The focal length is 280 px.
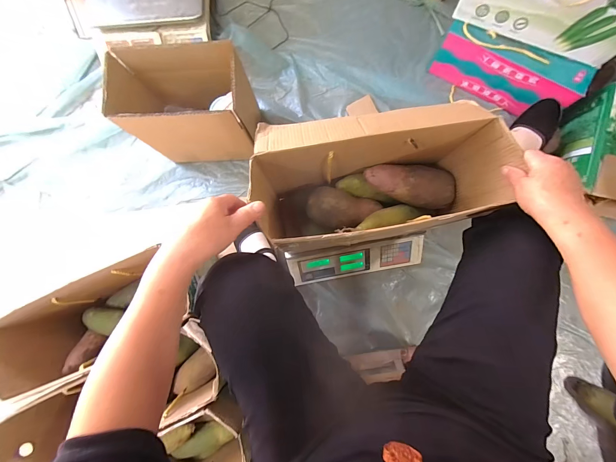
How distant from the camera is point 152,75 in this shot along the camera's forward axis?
65.4 centimetres

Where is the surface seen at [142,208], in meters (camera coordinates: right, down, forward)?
(-0.475, -0.063, 0.809)

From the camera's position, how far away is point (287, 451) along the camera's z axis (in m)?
0.351

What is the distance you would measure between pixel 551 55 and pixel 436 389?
77.8cm

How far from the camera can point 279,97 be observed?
829 millimetres

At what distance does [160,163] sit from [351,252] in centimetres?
60.7

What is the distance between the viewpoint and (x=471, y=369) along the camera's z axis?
1.260 ft

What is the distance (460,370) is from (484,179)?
30.5 centimetres

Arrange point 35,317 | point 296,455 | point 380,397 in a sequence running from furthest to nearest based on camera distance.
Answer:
point 35,317 → point 380,397 → point 296,455

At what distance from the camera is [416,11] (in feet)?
2.754

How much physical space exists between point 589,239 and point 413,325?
1.574ft

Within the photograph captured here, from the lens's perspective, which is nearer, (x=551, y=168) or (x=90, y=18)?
(x=551, y=168)

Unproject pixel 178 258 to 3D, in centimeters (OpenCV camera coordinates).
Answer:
(-13.1, 2.8, 28.6)

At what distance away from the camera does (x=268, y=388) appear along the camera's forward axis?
0.361 m

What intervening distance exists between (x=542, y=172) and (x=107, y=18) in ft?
3.652

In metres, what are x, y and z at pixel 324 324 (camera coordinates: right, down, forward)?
(0.044, 0.246, 0.738)

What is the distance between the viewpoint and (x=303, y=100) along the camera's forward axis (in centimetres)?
81.3

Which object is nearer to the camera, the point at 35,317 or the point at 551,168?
the point at 551,168

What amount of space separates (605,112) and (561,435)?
773mm

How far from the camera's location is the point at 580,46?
61.6 cm

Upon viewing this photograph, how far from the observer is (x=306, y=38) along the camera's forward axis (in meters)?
0.859

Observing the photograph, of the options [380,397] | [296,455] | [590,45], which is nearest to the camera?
[296,455]

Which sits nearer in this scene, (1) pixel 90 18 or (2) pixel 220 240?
(2) pixel 220 240
